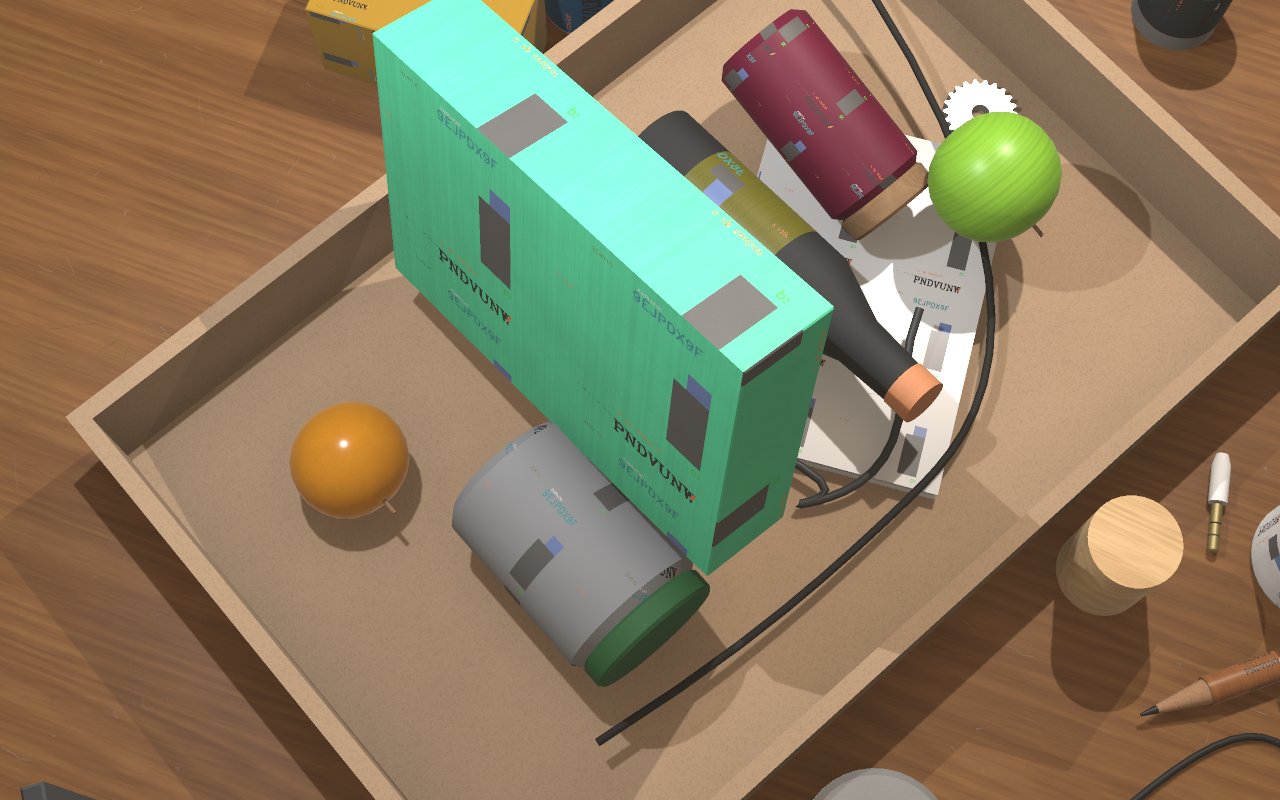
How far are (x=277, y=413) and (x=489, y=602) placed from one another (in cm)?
17.3

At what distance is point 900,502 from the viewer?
1.014m

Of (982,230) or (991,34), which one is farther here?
(991,34)

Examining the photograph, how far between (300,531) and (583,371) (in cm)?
23.0

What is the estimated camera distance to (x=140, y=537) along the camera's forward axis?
40.24 inches

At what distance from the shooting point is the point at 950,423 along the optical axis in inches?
40.72

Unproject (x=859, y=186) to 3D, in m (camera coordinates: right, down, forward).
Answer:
(0.128, -0.124, 1.016)

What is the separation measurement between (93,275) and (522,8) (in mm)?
311

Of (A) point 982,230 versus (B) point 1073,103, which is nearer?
(A) point 982,230

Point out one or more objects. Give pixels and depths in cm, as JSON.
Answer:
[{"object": "box", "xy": [597, 277], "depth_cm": 82.4}, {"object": "jar", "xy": [577, 554], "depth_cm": 92.7}]

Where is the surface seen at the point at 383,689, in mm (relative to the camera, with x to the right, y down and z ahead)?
(-146, 165, 992)

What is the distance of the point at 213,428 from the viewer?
1040mm

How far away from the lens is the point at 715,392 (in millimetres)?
795

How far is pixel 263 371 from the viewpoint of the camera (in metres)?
1.052

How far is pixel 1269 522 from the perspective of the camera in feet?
3.283

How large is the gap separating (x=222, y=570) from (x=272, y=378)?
120 millimetres

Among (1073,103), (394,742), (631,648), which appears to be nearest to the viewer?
(631,648)

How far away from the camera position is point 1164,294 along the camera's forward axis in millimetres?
1073
